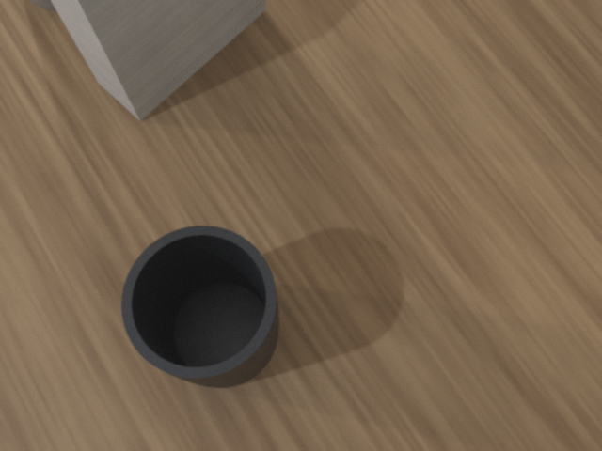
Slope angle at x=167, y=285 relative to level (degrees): 88°
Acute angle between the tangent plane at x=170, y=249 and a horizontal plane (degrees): 90°
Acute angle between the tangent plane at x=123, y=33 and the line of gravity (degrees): 0°
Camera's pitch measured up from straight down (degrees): 18°
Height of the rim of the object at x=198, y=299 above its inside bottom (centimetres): 7 cm
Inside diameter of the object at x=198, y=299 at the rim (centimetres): 5 cm
